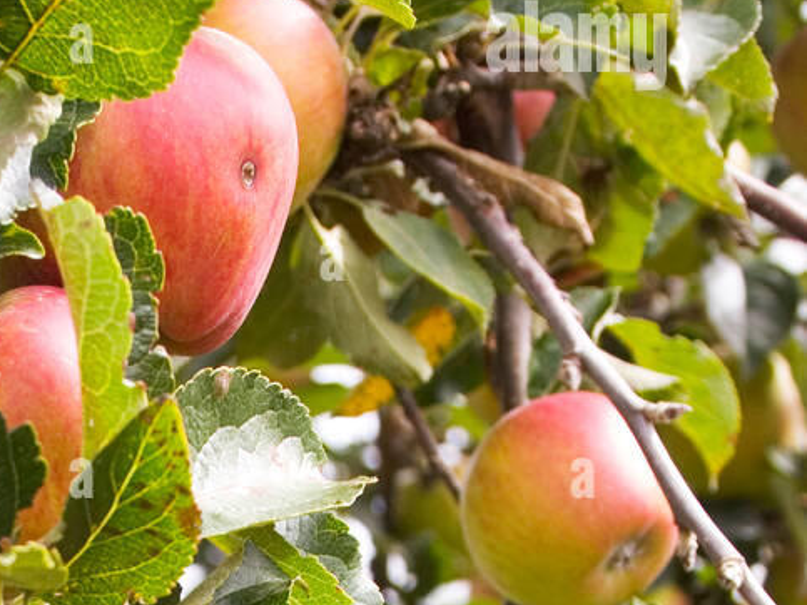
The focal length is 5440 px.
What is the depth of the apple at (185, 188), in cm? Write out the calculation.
Edges: (105, 102), (244, 322)
Actual span: about 5.4 cm
Span in pixels = sqrt((244 - 105)^2 + (322 - 102)^2) = 260 px
Depth = focal length * actual span / span in pixels = 5440 * 5.4 / 260 = 113.0 cm
